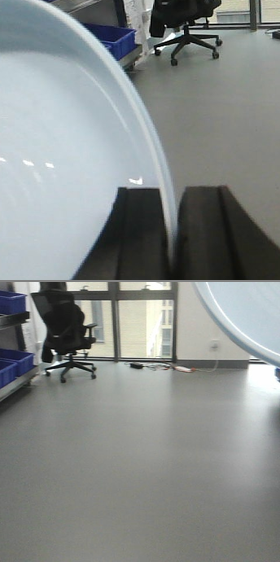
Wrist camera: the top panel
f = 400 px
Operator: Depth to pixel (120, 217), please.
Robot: 101 mm.
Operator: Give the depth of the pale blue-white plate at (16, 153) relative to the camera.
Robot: 176 mm.
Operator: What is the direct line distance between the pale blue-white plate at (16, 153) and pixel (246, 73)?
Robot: 2826 mm.
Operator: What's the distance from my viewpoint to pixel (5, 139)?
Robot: 174 mm.
